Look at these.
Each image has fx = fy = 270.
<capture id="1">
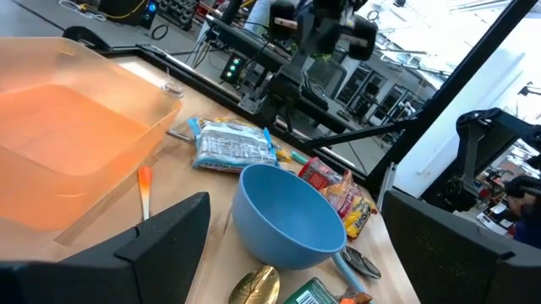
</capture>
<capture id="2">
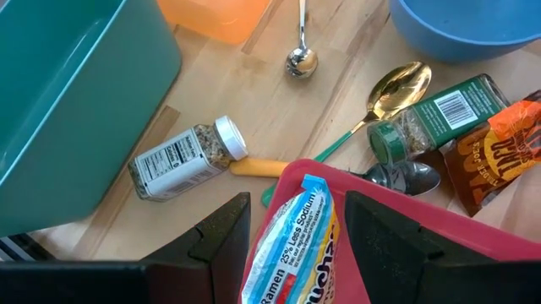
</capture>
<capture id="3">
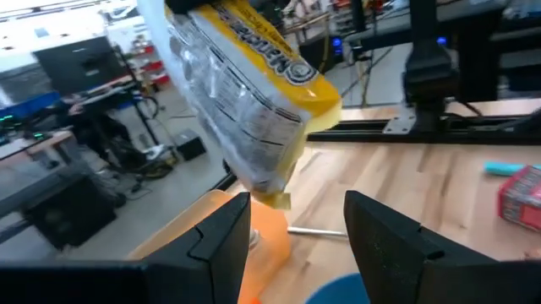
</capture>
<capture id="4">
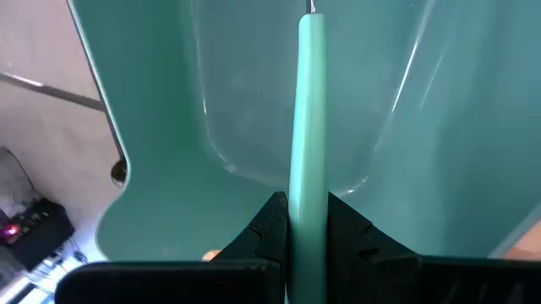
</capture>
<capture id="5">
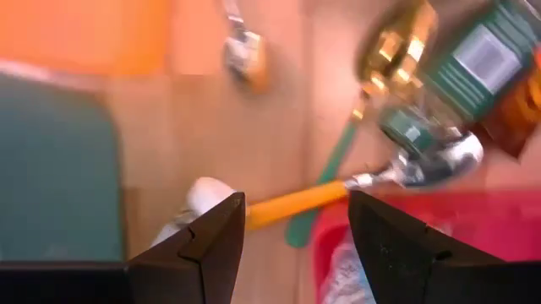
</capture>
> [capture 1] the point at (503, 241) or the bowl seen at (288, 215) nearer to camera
point at (503, 241)
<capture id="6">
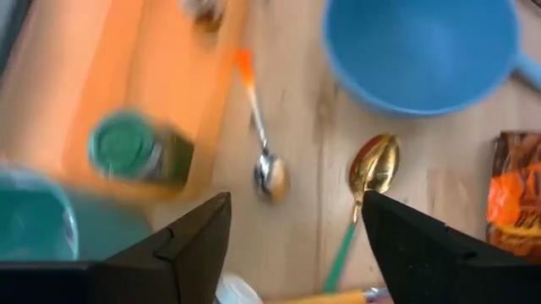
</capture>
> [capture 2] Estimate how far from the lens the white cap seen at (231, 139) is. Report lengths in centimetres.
25.0
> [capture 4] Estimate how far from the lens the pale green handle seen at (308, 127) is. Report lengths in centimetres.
8.3
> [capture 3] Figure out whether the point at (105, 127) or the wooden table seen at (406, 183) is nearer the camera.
wooden table seen at (406, 183)
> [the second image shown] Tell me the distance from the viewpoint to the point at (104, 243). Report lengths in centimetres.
29.0
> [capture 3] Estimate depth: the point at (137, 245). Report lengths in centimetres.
209.7
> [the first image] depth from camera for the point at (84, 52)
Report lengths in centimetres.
39.3
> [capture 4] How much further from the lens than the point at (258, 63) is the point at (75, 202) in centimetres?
223.3
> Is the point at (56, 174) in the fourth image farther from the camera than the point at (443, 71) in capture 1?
no
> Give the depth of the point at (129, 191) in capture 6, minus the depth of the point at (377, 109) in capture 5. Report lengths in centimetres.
6.6
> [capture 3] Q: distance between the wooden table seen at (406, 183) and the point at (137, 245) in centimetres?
217.9
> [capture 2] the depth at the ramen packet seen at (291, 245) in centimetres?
15.9
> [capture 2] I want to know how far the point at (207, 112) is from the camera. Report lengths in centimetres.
30.6
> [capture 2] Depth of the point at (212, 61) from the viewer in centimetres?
32.0
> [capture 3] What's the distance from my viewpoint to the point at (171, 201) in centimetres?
256.8
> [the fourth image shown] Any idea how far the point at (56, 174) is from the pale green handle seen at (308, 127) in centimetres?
281.6
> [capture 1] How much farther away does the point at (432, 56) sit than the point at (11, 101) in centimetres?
399.4
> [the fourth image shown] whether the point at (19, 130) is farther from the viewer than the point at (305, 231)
yes
